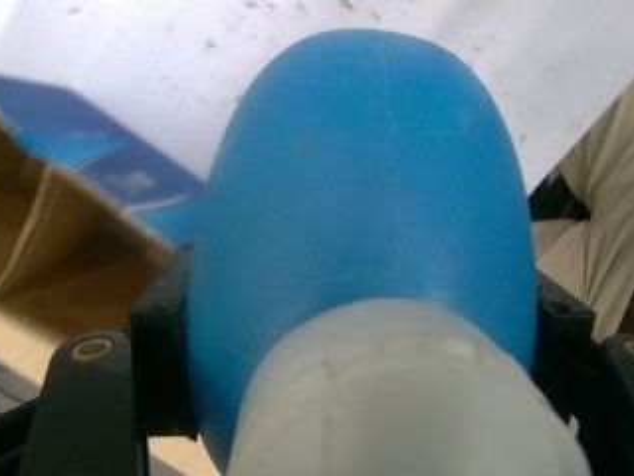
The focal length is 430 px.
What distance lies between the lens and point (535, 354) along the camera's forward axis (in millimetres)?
79

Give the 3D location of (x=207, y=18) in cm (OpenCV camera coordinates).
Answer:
(-9.4, -18.6, 36.1)

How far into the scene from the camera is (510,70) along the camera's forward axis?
374 mm

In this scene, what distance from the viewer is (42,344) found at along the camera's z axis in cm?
45.4

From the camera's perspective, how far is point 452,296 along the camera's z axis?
2.69 inches

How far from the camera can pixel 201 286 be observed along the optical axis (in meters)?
0.076

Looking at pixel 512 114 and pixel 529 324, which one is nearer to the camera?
pixel 529 324

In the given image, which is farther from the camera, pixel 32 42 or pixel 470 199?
pixel 32 42

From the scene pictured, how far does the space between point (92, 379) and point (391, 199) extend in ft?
0.174

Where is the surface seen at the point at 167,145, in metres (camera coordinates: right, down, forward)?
(-0.138, -0.085, 0.390)

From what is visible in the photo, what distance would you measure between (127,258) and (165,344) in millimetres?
342

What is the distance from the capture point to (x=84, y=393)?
59mm

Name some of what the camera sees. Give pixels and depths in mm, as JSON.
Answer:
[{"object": "blue bottle", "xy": [367, 179], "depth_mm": 70}, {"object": "whitish cap", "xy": [403, 395], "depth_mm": 48}]

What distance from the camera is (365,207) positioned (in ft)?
0.227

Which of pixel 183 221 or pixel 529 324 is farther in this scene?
pixel 183 221

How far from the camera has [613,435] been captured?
0.213 ft

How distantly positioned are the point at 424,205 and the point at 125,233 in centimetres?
38.4

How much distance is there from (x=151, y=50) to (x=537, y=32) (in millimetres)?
329
